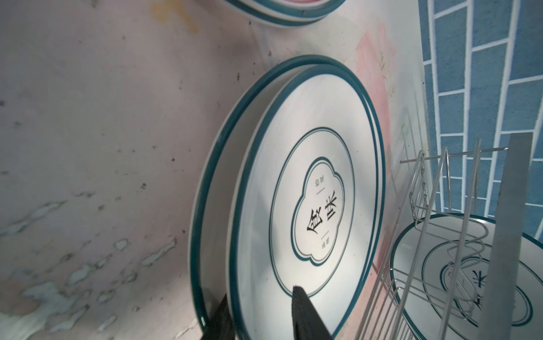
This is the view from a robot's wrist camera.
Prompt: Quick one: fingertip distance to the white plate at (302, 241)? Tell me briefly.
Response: About 5.7cm.

